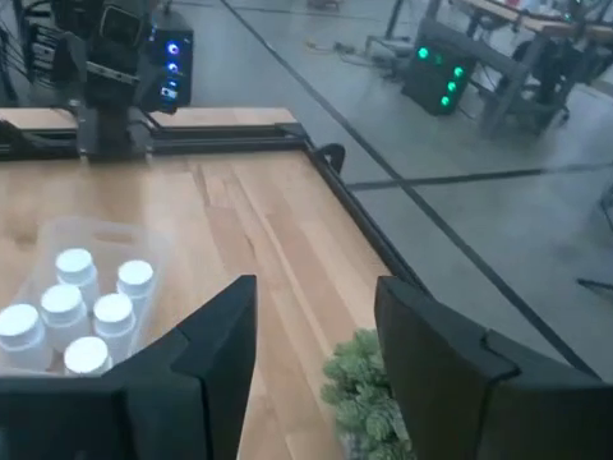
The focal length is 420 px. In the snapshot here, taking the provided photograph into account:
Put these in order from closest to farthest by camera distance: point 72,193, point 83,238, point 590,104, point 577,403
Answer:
point 577,403, point 83,238, point 72,193, point 590,104

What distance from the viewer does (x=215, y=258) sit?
57.6cm

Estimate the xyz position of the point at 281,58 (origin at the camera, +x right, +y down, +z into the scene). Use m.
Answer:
(-0.256, -1.711, 4.068)

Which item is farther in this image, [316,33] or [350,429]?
[316,33]

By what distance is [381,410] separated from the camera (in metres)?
0.33

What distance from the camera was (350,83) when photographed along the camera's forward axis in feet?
12.74

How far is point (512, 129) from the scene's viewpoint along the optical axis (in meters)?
3.80

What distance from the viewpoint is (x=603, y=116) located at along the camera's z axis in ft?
14.29

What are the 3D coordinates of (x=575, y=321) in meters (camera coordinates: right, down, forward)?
(1.266, 0.431, 2.043)

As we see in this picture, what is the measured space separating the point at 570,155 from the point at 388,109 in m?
1.56

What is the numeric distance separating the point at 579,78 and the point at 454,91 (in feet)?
3.15

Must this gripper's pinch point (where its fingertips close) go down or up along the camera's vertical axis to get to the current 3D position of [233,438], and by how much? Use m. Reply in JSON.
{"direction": "down", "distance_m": 0.023}

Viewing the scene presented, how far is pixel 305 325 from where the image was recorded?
52.4cm

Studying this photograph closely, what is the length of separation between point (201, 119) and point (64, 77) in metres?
0.42

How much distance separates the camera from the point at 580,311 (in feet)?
6.92

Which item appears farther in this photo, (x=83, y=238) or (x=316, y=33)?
(x=316, y=33)

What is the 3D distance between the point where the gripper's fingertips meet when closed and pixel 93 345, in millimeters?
327

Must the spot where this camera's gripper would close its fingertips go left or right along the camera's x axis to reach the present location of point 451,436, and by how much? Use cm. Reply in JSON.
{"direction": "right", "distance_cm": 2.1}

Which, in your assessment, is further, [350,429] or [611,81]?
[611,81]

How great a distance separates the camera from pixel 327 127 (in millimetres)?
3084

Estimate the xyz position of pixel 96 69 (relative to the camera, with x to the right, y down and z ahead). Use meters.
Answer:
(-0.259, -0.198, 0.484)

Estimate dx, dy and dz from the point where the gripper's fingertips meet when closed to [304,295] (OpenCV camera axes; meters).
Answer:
(-0.006, 0.071, 0.450)

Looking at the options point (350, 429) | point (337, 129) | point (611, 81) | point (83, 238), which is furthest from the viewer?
point (611, 81)

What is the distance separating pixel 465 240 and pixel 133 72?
2.17 m

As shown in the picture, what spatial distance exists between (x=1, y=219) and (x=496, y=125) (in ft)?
12.57

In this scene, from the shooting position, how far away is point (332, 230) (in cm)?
68.2

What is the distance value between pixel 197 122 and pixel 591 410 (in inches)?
34.94
